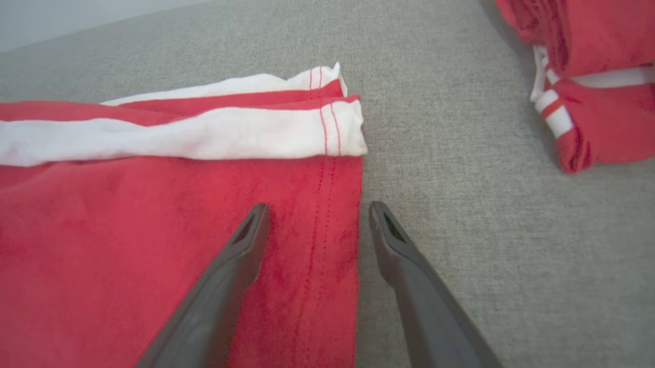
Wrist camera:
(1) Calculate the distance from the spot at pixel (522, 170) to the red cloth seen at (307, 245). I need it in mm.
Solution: 101
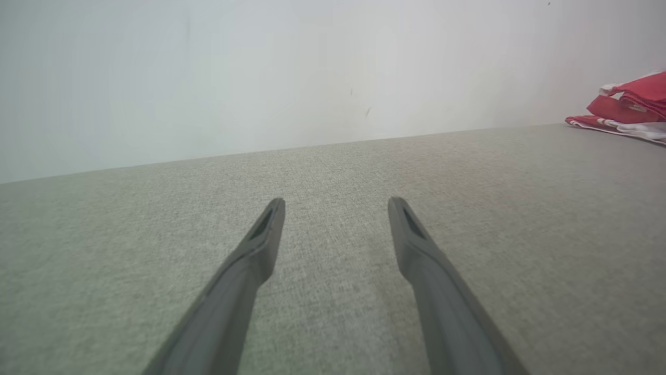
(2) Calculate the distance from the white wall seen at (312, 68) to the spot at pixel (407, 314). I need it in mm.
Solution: 415
